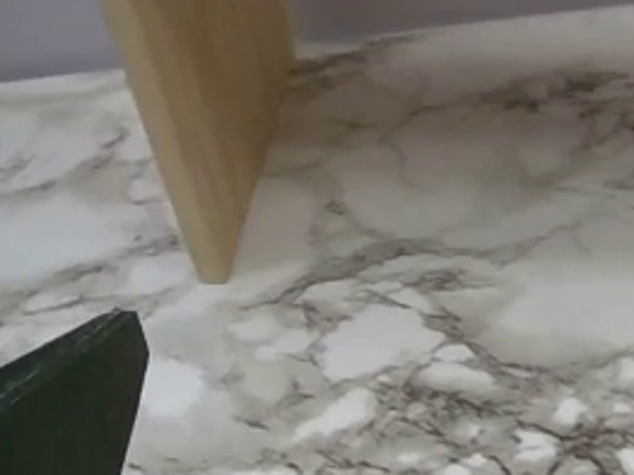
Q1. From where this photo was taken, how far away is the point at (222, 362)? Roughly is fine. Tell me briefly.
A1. That's 0.46 m.

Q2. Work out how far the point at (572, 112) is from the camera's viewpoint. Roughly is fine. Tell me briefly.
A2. Estimated at 0.55 m.

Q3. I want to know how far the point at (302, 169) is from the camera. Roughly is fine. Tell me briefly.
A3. Approximately 0.55 m.

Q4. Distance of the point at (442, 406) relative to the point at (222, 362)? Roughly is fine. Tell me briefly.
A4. That's roughly 0.11 m.

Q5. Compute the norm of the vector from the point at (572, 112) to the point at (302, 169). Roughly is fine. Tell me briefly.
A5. Just about 0.16 m.

